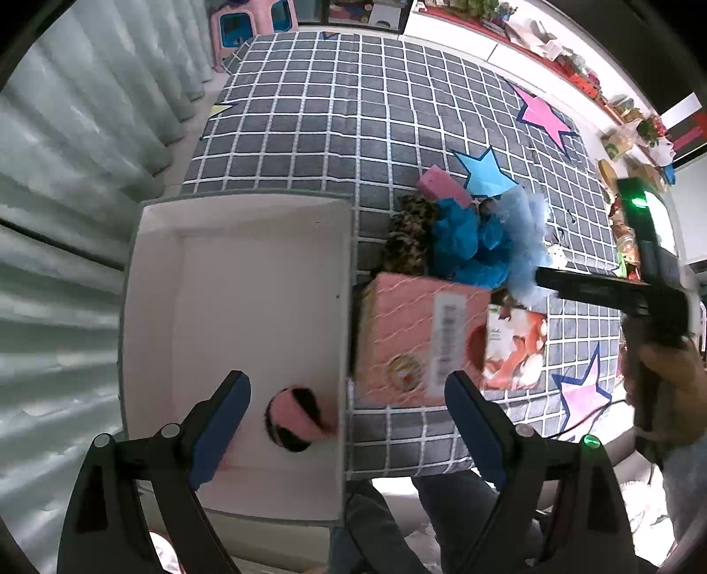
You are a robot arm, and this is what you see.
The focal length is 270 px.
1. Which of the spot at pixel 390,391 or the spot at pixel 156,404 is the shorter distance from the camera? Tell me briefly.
The spot at pixel 390,391 is closest.
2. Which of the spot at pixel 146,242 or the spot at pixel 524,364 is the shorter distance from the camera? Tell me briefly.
The spot at pixel 146,242 is closest.
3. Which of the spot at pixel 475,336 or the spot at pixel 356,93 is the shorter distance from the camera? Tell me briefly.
The spot at pixel 475,336 is closest.
